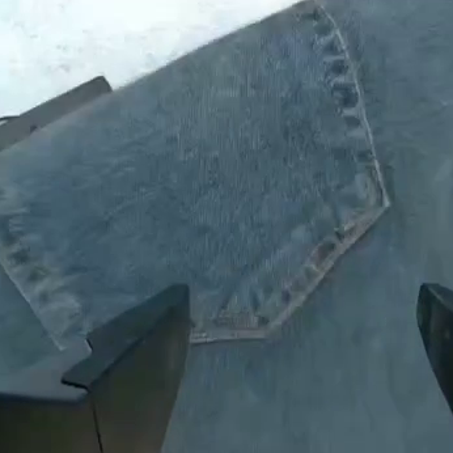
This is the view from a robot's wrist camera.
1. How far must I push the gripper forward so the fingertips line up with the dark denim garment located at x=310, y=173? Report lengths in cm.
Still 7.1cm.
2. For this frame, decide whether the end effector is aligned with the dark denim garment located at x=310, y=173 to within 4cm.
Yep
